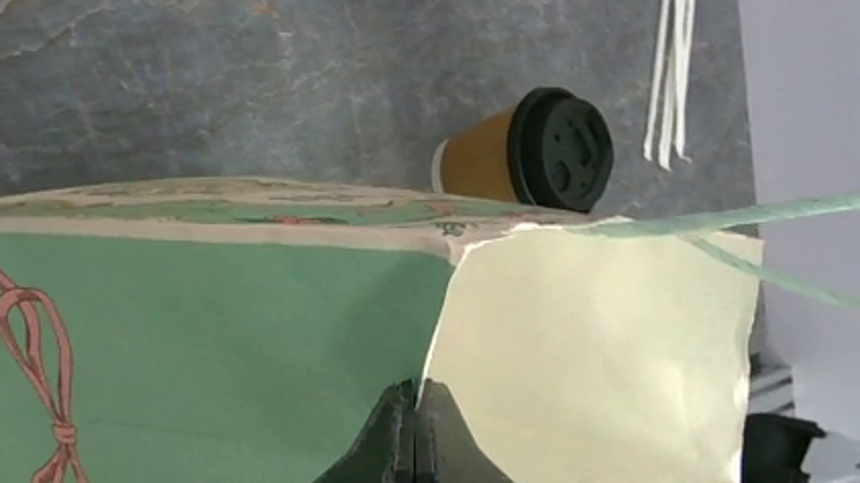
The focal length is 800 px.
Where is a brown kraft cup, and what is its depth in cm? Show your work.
Location: (545, 153)
Edges: (458, 134), (611, 156)
Size in the image = √((611 − 458)² + (156 − 134)²) = 155 px
Physical size ≈ 10.3 cm
Depth = focal length × physical size / size in the image = 800 × 10.3 / 155 = 53.2 cm
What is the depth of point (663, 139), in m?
0.771
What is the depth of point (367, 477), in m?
0.095
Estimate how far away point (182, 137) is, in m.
0.442
